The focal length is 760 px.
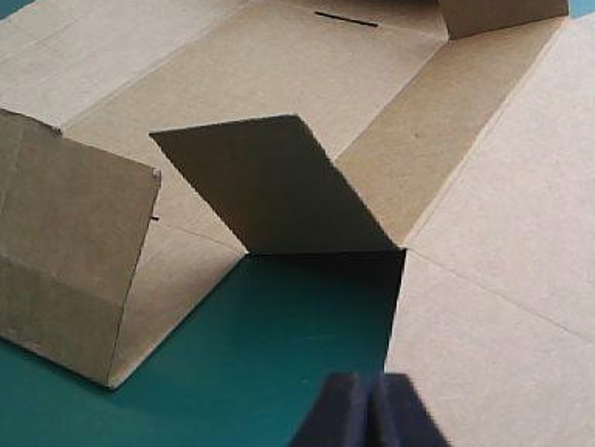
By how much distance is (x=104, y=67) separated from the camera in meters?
0.574

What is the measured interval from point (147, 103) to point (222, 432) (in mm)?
280

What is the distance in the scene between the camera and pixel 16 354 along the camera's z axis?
37.0cm

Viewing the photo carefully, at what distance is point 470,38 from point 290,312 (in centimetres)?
30.3

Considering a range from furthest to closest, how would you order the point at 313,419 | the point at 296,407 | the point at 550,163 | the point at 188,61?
the point at 188,61
the point at 550,163
the point at 296,407
the point at 313,419

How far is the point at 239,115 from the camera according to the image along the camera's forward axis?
520 mm

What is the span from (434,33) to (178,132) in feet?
1.030

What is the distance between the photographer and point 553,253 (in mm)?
372

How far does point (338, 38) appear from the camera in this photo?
23.62 inches

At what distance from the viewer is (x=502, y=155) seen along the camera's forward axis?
41.7 centimetres

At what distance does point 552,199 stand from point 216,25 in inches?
13.18

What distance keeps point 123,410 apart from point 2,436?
49 mm

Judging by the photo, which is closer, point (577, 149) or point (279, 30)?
point (577, 149)

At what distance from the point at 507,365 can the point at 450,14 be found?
0.341 meters

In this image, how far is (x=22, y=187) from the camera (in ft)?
1.201

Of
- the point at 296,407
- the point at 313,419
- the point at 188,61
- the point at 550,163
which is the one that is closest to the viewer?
the point at 313,419

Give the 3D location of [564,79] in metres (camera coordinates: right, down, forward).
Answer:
(0.172, -0.093, 0.484)

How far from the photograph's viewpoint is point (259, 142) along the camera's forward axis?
0.326m

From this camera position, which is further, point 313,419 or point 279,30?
point 279,30

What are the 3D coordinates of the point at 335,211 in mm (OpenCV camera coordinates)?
(17, -5, 344)

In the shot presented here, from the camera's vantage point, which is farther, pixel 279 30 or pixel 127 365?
pixel 279 30

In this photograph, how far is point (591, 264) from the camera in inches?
14.63

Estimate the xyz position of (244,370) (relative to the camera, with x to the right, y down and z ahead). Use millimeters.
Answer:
(-24, 67, 352)
